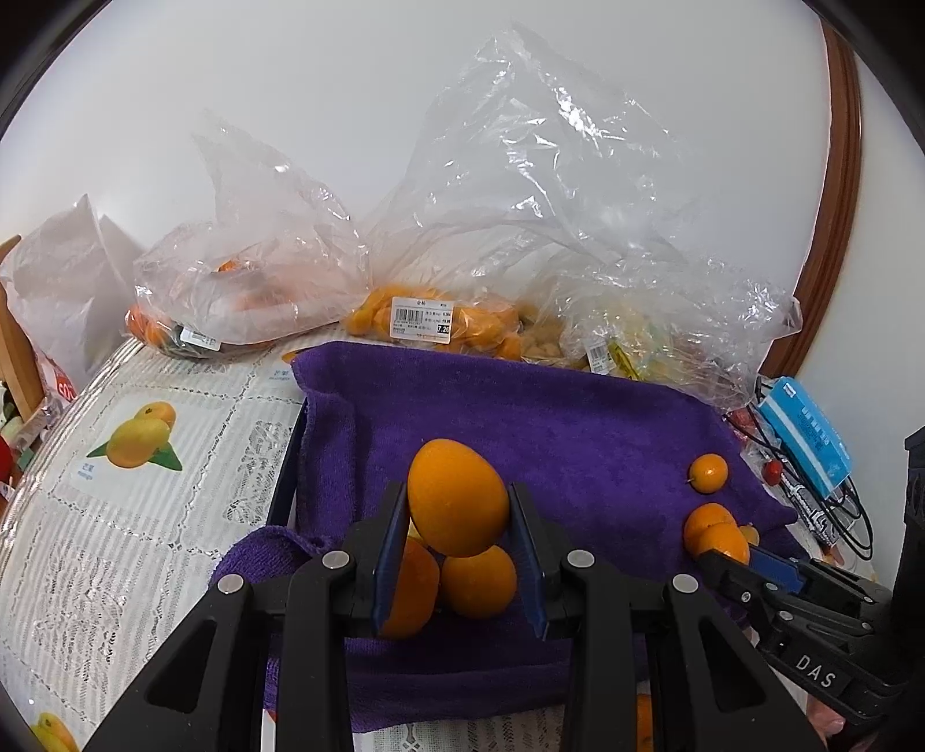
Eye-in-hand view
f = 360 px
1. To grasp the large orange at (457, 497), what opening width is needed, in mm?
I'd put it at 37 millimeters.
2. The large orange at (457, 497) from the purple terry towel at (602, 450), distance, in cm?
Around 18.4 centimeters, point to point.
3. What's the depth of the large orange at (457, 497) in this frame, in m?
0.102 meters from the camera.
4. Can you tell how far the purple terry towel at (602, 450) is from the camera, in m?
About 0.250 meters from the camera.
